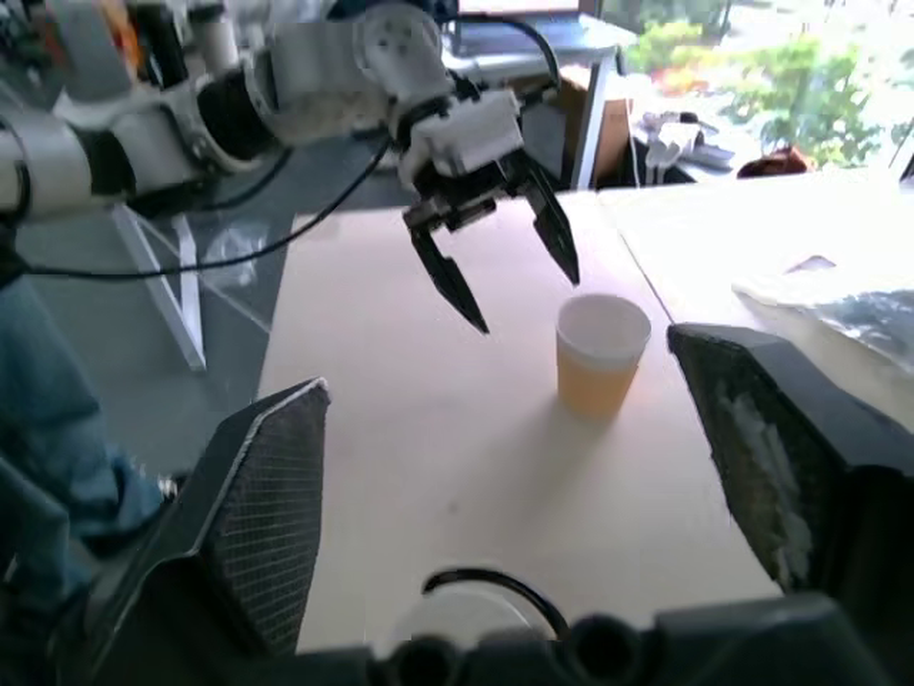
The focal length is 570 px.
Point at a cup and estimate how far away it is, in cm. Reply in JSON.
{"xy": [601, 329], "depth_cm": 46.0}
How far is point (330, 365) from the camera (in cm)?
49.7
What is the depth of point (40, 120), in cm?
32.9
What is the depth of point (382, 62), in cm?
32.4
